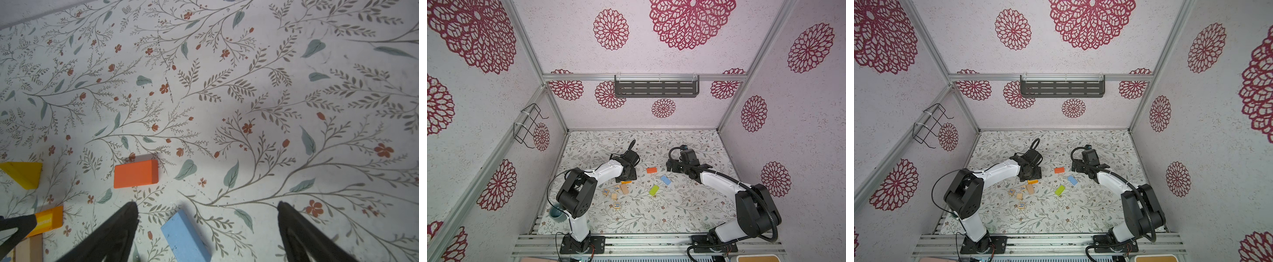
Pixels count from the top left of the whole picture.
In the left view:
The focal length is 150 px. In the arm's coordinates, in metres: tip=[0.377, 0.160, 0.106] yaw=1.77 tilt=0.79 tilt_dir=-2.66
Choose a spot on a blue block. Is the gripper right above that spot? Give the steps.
Blue block: at (184, 235)
Spot straight below the gripper: (226, 193)
Error right in the picture ≈ -0.048 m
Error up in the picture ≈ -0.041 m
Picture right, in the arm's axes = (cos(yaw), sin(yaw)) = (cos(1.77), sin(1.77)) = (-0.198, 0.980)
Picture up, in the arm's axes = (-sin(yaw), cos(yaw)) = (-0.980, -0.198)
Move = error right × picture right + error up × picture up = -0.048 × (-0.198, 0.980) + (-0.041) × (-0.980, -0.198) = (0.050, -0.039) m
Target = tip + move = (0.377, 0.160) + (0.050, -0.039) = (0.427, 0.121) m
Length of the move = √(0.050² + (-0.039)²) = 0.063 m
Lined up (within 0.02 m)? 0.063 ≥ 0.02, so no
